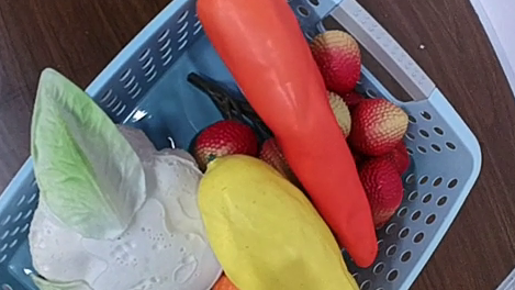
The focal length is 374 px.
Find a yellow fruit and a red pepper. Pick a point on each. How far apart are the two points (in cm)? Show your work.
Yellow fruit: pixel (277, 253), depth ≈ 15.7 cm
Red pepper: pixel (288, 88), depth ≈ 17.4 cm
Offset across the image ≈ 7.4 cm
Depth offset = 17.4 − 15.7 = 1.7 cm
Distance = √(offset across the image² + depth offset²) = √(7.4² + 1.7²) = 7.6 cm
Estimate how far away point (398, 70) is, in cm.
20.7
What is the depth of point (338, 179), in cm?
18.0
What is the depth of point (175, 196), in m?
0.185
